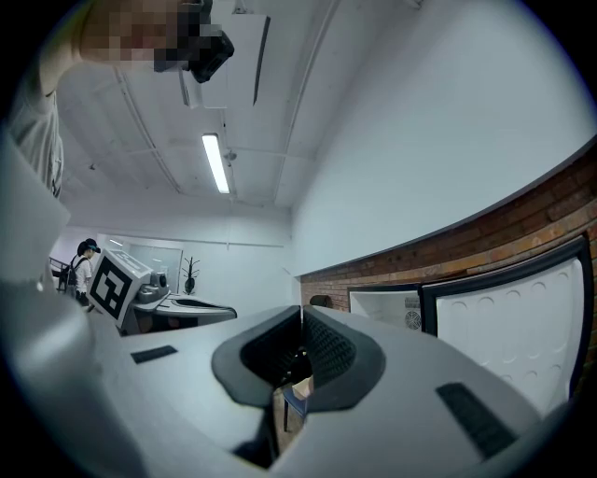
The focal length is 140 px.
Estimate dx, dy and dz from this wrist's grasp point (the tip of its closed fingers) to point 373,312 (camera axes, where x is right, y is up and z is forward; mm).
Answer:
(362, -311, 493)

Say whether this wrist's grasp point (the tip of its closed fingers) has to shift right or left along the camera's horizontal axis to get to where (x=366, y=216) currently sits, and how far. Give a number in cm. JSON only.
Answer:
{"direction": "right", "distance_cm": 45.8}

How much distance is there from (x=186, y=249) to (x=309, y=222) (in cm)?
270.5

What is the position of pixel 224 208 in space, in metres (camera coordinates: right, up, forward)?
(-1.819, 0.697, 3.062)

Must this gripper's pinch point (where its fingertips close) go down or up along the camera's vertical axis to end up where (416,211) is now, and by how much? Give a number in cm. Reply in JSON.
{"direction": "up", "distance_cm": 18.0}

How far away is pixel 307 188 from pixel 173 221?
123.72 inches

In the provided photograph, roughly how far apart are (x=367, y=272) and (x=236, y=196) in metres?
3.114

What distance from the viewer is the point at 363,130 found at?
89.6 centimetres

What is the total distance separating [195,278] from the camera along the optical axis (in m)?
2.443

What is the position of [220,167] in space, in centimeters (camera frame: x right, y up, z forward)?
(-117.7, 103.1, 177.2)

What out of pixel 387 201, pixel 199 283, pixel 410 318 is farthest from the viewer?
pixel 199 283

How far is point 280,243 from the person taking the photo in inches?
124.14

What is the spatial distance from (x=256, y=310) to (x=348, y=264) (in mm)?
2213

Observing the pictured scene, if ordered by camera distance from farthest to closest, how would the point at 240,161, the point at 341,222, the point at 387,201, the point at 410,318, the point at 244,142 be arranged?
the point at 240,161, the point at 244,142, the point at 341,222, the point at 387,201, the point at 410,318

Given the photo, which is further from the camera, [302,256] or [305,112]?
[302,256]

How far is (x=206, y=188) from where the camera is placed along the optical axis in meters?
2.935

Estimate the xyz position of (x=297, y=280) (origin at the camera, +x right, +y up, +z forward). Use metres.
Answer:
(-0.084, -0.900, 2.906)

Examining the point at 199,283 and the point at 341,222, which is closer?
the point at 341,222

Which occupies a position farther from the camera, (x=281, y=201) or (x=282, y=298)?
(x=281, y=201)

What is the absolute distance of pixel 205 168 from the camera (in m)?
2.392

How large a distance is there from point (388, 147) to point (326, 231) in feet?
3.224

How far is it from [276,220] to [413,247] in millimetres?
2925

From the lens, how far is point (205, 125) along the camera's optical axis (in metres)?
1.507

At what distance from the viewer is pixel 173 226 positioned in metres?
2.599

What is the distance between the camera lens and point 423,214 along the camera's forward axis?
0.520 meters

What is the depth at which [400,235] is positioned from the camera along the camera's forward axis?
649 millimetres

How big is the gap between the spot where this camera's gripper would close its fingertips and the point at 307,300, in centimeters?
254.8
